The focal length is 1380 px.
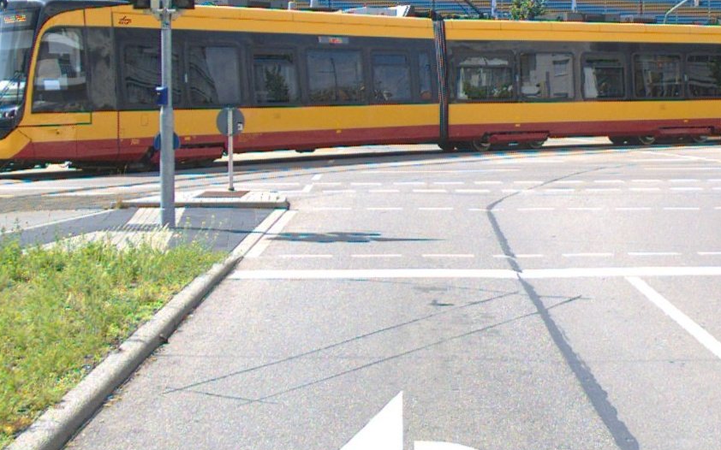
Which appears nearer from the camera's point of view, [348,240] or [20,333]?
[20,333]

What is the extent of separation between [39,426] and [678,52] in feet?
115

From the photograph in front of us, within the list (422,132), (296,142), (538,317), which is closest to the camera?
(538,317)

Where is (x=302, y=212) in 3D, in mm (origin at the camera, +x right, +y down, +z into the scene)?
(-752, -157, 18252)

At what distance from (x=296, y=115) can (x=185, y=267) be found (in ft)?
65.8

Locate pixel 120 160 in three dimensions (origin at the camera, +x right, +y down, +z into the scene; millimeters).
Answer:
(-4750, -1241, 27877)

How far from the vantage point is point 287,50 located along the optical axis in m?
31.4

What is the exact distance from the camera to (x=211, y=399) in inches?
286

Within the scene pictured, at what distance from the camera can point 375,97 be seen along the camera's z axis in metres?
33.5

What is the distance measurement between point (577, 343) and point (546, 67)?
31.3 meters

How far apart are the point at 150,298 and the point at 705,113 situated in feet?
106

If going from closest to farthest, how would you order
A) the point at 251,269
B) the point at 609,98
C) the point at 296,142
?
the point at 251,269, the point at 296,142, the point at 609,98

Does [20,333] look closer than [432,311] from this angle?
Yes

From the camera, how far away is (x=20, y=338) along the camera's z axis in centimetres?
854

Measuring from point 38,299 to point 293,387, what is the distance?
2.86 meters

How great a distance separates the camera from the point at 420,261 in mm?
13085

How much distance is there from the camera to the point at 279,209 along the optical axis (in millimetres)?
18539

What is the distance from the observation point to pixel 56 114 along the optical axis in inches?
1061

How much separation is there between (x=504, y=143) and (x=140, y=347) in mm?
28902

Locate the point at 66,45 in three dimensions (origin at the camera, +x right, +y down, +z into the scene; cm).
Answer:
(-569, -332, 2713)

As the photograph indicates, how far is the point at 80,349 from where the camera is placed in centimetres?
784

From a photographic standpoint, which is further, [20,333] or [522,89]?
[522,89]

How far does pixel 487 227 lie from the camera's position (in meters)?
16.3
